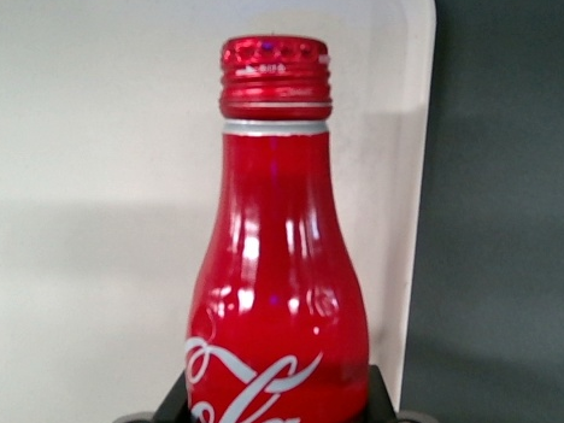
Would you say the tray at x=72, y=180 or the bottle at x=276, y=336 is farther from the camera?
The tray
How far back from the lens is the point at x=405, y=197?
Roughly 19.3 cm
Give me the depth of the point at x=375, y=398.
Roughly 12.2 cm
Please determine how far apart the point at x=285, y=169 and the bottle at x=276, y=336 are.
Roughly 3.8 cm
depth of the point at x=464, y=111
Roughly 18.7 cm
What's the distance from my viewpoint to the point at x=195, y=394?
Roughly 11.4 cm
